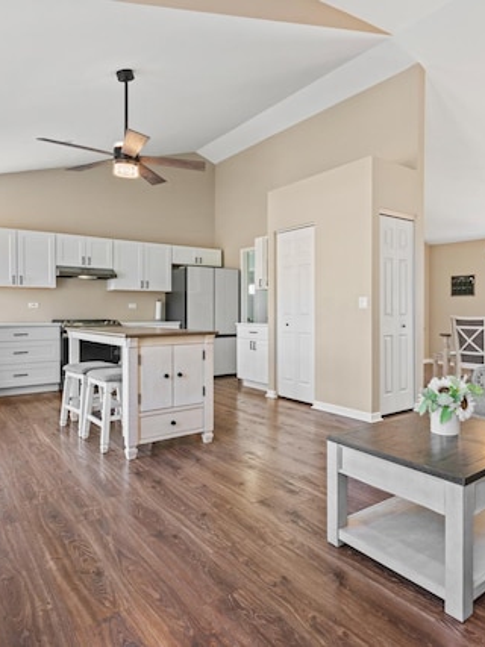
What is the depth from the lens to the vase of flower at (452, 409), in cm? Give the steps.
Edge pixels: (459, 376), (435, 434)
Physical span parallel to the image plane ≈ 28.5 cm
Span in pixels = sqrt((459 - 435)^2 + (434 - 376)^2) = 63 px
Focal length ≈ 460 px
Distance from the camera = focal length * physical span / span in pixels = 460 * 28.5 / 63 = 208.1 cm
